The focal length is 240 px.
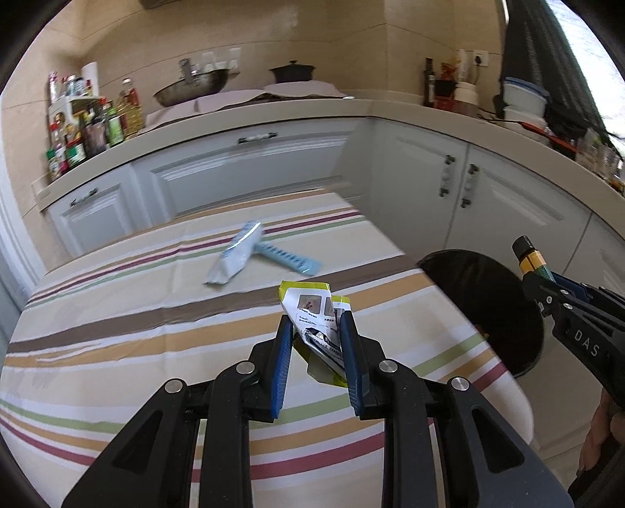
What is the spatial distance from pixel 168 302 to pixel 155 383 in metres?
0.104

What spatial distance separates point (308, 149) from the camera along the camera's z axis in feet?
2.357

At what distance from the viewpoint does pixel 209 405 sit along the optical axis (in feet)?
0.199

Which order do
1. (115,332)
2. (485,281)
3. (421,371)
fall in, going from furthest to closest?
(485,281), (115,332), (421,371)

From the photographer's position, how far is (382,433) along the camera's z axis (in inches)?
5.35

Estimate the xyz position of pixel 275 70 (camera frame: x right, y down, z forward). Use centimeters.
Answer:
(-16.4, -78.3, 73.6)

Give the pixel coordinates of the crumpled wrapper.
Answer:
(314,316)

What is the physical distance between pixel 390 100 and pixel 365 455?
1.036 metres

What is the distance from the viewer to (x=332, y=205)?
1.341 ft

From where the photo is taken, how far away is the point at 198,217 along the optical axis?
405 millimetres

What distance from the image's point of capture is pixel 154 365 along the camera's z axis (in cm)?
17.7

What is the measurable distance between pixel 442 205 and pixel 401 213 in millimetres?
194

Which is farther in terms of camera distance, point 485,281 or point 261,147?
point 261,147

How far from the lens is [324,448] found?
0.427 feet

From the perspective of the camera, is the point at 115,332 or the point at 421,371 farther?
the point at 115,332

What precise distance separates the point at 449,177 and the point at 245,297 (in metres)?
0.576

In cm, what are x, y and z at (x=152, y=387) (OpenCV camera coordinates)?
(-14.9, 11.4, 15.9)

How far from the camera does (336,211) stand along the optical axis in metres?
0.391
